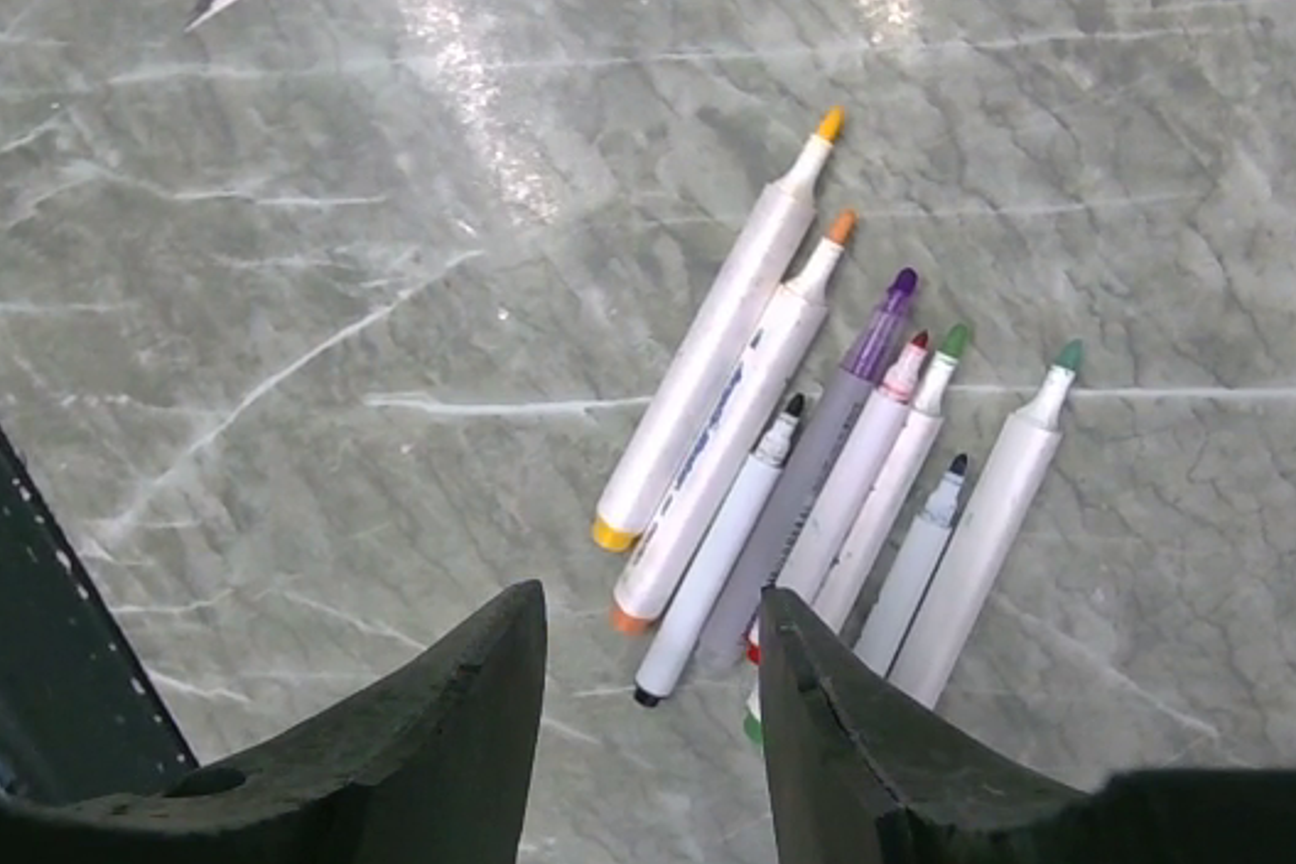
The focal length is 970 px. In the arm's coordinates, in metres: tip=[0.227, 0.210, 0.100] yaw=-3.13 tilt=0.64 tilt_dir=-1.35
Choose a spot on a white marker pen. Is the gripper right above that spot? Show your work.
White marker pen: pixel (779, 222)
Going straight down, the gripper lands at: (714, 485)
Offset right in the picture ≈ 0.014 m
Offset up in the picture ≈ 0.059 m
Picture right, in the arm's axes = (cos(yaw), sin(yaw)) = (cos(-3.13), sin(-3.13)) = (-1.000, -0.012)
Picture up, in the arm's axes = (-sin(yaw), cos(yaw)) = (0.012, -1.000)
Move = offset right · picture right + offset up · picture up = 0.014 · (-1.000, -0.012) + 0.059 · (0.012, -1.000) = (-0.013, -0.059) m
Goal = tip + move = (0.227, 0.210) + (-0.013, -0.059) = (0.214, 0.151) m
Distance to move = √((-0.013)² + (-0.059)²) = 0.060 m
Lined up (within 0.02 m)? 0.060 ≥ 0.02, so no
